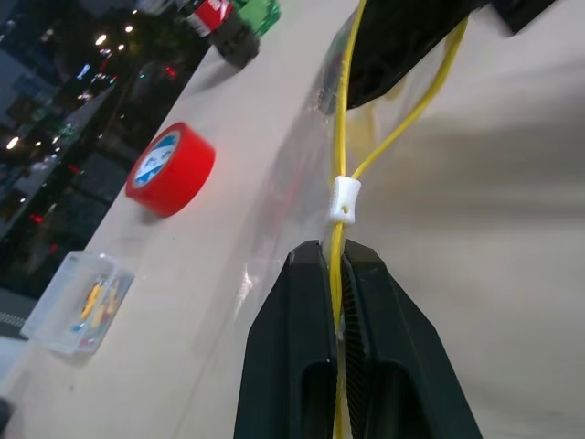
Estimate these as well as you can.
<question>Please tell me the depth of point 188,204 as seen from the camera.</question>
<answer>I'd estimate 15.8 in.</answer>
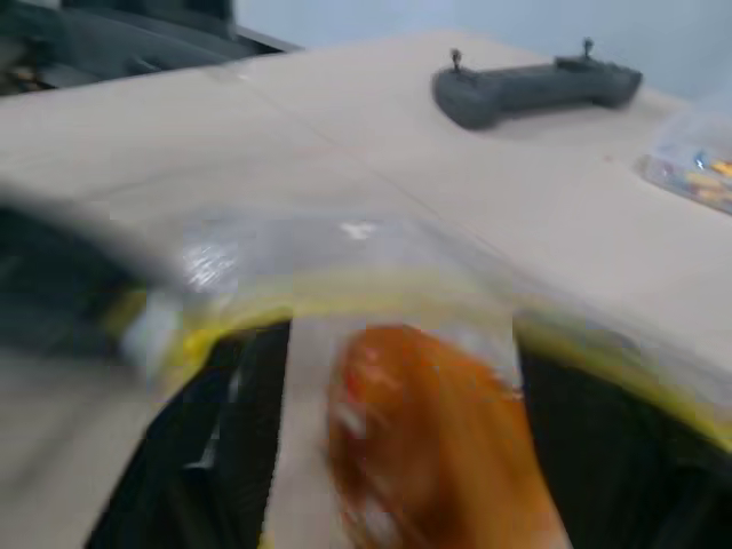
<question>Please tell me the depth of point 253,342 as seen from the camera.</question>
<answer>I'd estimate 3.1 in.</answer>
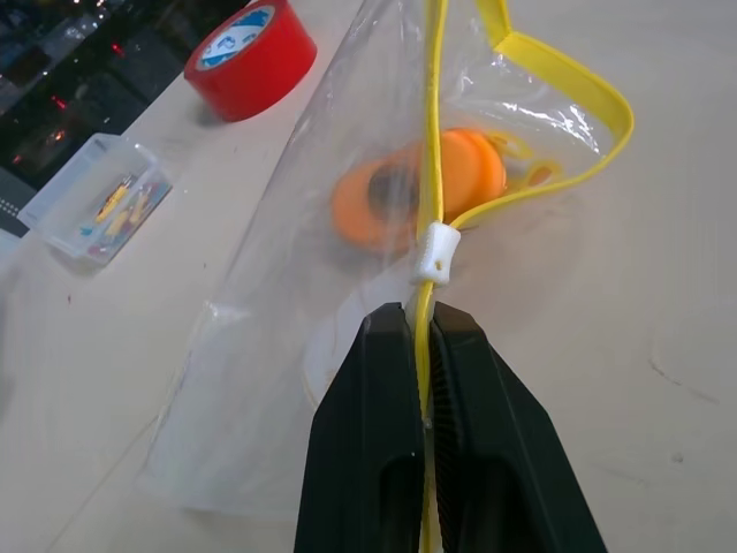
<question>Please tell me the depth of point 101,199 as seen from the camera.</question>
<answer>I'd estimate 16.2 in.</answer>
